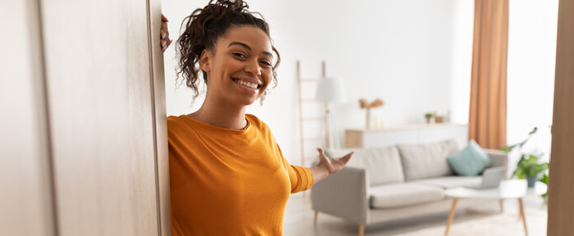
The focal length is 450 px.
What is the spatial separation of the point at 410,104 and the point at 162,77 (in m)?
6.52

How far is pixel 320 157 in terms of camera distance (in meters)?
1.63

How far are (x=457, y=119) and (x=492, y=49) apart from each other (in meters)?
1.31

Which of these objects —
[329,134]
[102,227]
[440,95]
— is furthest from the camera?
[440,95]

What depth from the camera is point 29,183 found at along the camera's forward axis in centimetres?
50

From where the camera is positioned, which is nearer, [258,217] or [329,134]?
[258,217]

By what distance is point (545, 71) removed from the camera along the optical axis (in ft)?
20.4

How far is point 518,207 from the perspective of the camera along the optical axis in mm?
5161

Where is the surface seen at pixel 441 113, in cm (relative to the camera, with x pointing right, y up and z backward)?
(253, 8, -743)

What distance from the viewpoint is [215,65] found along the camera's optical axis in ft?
3.93

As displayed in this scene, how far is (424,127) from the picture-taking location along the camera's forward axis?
21.5 feet

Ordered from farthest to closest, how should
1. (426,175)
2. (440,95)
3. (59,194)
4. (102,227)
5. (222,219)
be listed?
(440,95) > (426,175) > (222,219) > (102,227) > (59,194)

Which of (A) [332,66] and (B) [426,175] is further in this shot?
(A) [332,66]

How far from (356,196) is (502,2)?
447cm

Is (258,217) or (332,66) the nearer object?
(258,217)

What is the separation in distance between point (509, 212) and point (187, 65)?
4.67 m

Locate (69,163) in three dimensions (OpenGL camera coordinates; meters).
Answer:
(-0.27, -0.06, -0.57)

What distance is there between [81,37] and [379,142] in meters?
5.74

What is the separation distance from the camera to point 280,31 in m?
5.70

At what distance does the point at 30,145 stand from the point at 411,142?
6318 millimetres

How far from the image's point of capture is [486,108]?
7096mm

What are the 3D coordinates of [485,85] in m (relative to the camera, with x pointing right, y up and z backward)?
(3.12, 0.51, -7.09)

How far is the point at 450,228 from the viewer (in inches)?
167
